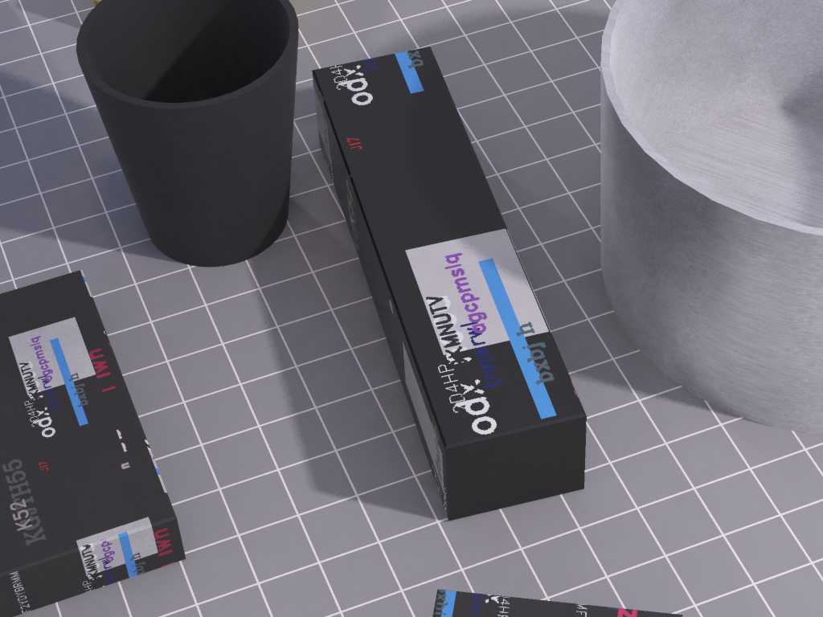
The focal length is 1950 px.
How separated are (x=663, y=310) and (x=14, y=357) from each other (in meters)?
0.220

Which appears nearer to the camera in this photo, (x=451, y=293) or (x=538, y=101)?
(x=451, y=293)

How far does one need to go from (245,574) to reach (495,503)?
0.084 meters

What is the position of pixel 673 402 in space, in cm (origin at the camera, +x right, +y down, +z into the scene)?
(8.9, 3.2, 66.3)

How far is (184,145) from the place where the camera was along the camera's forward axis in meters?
0.661

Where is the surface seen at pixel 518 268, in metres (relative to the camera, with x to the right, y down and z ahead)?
(0.036, -0.013, 0.656)

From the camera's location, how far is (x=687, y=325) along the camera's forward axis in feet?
2.112

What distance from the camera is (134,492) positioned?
2.027 ft

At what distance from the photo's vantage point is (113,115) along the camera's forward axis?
0.662 meters

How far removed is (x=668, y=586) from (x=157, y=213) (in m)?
0.228

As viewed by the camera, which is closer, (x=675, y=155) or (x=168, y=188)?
(x=168, y=188)

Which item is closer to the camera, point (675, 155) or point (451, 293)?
point (451, 293)

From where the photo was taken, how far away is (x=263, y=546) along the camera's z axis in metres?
0.630

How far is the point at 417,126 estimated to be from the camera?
70.7cm

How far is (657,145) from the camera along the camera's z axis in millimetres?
738

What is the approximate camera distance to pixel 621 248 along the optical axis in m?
0.660

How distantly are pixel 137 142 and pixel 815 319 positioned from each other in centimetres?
23.5

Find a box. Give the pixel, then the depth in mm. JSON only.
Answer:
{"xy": [448, 288], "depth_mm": 651}
